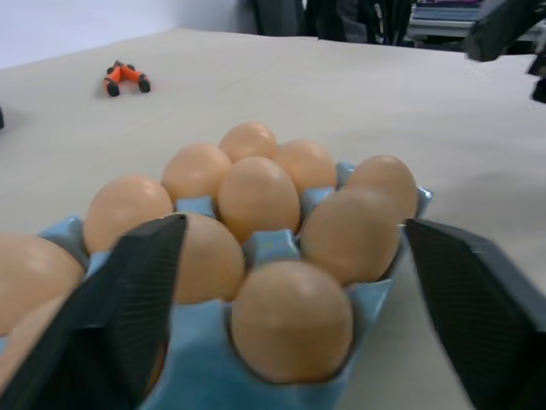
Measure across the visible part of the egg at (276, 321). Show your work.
Actual span ~ 4.0 cm
Edges: (229, 321), (353, 321)
Apparent span = 353 - 229 = 124 px
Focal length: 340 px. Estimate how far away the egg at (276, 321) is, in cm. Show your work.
Depth = focal length * actual span / apparent span = 340 * 4.0 / 124 = 11.0 cm
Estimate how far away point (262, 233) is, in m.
0.148
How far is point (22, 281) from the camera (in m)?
0.116
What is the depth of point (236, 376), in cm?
10.2
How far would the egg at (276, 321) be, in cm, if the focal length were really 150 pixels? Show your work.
Depth = focal length * actual span / apparent span = 150 * 4.0 / 124 = 4.8 cm
